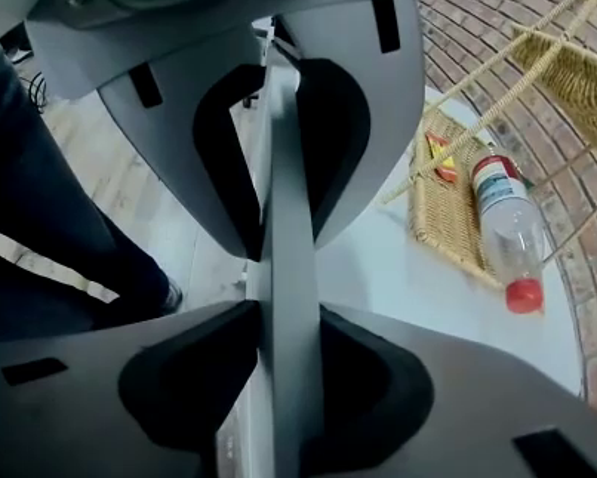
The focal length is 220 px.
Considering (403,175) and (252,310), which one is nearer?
(252,310)

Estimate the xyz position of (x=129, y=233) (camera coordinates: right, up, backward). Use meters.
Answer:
(-0.691, 0.000, -0.788)

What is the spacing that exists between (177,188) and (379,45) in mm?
101

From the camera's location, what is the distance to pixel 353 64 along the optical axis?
0.202 feet

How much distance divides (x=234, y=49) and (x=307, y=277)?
82 mm

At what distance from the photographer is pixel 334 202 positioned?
10.7cm

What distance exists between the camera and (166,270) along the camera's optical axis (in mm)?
801

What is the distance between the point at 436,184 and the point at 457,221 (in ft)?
0.173

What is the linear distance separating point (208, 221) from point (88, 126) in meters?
1.462

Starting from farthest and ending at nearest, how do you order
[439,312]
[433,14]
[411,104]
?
[433,14], [439,312], [411,104]

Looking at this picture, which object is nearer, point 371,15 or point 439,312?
point 371,15

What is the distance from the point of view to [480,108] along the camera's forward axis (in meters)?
0.521

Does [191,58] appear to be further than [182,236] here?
No

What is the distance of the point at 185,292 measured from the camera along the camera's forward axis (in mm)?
801

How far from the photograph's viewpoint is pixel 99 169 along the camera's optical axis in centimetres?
80.9

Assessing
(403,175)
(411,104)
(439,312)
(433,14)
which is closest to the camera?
(411,104)

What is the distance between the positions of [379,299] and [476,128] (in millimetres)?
166

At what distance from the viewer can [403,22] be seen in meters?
0.052

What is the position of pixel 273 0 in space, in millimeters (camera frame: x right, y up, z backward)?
(-6, 68, -43)

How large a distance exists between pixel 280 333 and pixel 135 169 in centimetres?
116.4

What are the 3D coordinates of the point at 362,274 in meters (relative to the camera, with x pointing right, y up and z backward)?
(0.057, -0.033, -0.203)

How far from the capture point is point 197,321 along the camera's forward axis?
0.212 feet

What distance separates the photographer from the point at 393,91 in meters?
0.071
